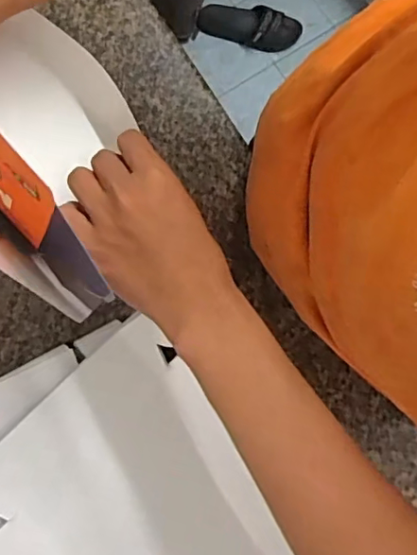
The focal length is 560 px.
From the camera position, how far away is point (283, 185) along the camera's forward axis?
1.524ft

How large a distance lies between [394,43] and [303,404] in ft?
0.84

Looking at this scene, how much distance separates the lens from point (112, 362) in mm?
562

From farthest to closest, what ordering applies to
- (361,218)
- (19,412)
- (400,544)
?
1. (19,412)
2. (361,218)
3. (400,544)

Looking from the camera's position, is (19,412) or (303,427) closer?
(303,427)

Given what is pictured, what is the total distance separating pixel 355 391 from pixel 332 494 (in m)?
0.29

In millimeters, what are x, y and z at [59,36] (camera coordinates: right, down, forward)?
(-114, -184, 391)

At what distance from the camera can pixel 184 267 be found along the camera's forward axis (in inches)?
14.44

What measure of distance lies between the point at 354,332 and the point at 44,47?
0.32 metres

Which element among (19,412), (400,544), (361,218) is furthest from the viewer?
(19,412)

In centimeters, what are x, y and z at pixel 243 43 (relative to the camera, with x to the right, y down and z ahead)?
(9.5, -62.2, 141.6)

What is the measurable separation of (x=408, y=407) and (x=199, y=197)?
28.7 centimetres

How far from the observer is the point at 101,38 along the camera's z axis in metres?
0.59

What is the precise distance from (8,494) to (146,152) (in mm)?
369

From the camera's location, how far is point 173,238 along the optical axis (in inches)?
14.35

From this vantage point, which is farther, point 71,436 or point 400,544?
point 71,436

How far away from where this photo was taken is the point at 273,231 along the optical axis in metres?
0.48

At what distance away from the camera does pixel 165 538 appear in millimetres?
567

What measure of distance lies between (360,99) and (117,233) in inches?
7.79

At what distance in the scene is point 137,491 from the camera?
568 mm

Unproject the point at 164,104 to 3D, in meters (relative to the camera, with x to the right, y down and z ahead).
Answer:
(-0.050, -0.194, 0.598)

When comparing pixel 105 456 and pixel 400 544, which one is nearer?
pixel 400 544

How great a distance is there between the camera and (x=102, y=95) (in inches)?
15.93
